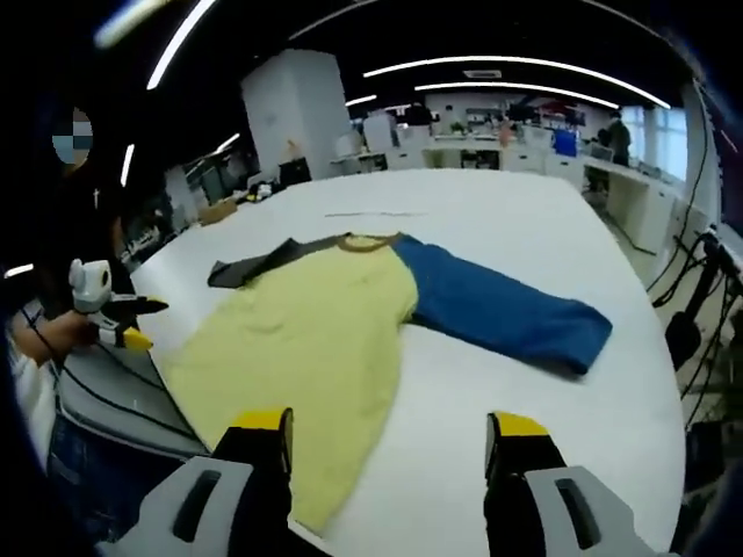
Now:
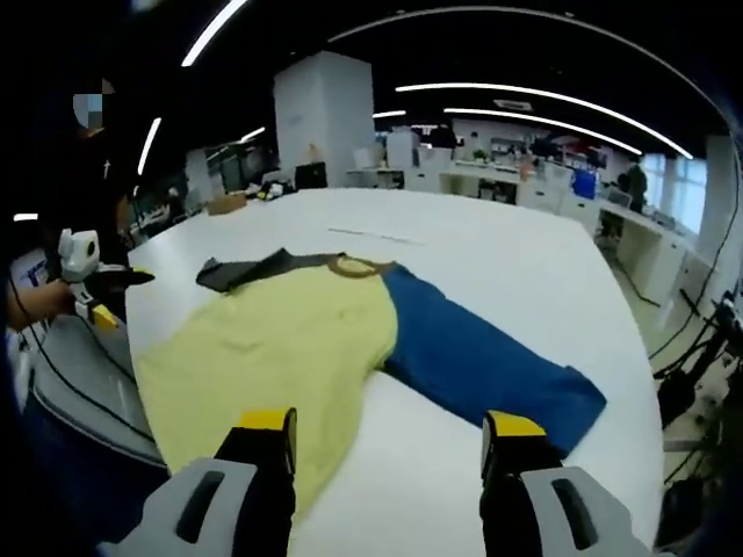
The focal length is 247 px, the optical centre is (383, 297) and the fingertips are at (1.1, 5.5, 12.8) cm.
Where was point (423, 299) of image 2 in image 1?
[434, 260]
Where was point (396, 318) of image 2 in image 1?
[413, 279]
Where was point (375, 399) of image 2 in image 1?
[410, 348]
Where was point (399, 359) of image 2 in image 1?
[424, 311]
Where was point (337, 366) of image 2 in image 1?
[366, 328]
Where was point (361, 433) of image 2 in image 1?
[403, 380]
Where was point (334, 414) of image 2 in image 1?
[376, 367]
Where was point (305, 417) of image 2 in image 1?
[345, 378]
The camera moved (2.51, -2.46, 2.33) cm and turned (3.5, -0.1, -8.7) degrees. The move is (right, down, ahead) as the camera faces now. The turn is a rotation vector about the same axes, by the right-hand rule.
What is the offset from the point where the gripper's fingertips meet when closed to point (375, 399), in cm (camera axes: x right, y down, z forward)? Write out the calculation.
Match in image 1: (410, 348)
Lens distortion: too large to triangulate
Depth ≈ 21.1 cm
Right of the camera ≈ -0.7 cm
Down from the camera ≈ 9.3 cm
From the fingertips = (right, down, depth) - fingertips = (-0.7, 9.3, 21.1) - (1.1, 5.5, 12.8) = (-1.8, 3.8, 8.3) cm
Between the fingers? no
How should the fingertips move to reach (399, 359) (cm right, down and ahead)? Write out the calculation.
Match in image 1: (424, 311)
Lens distortion: small
Corrected for the turn = (424, 311) rotated by (-3.5, 0.1, 8.7) degrees = (421, 332)
Parallax in y = 332 - 359 = -27 px
Pixels from centre = 332 - 297 = 35 px
Depth = (focal length * move down - pixels from centre * move ahead) / parallax = (247 * (-2.46) - 35 * 2.33) / (-27) = (-607.62 - 81.55) / (-27) = -689.17 / (-27) = 25.5 cm
Right of the camera ≈ 1.7 cm
Down from the camera ≈ 6.6 cm
From the fingertips = (right, down, depth) - fingertips = (1.7, 6.6, 25.5) - (1.1, 5.5, 12.8) = (0.6, 1.1, 12.7) cm
Between the fingers? no
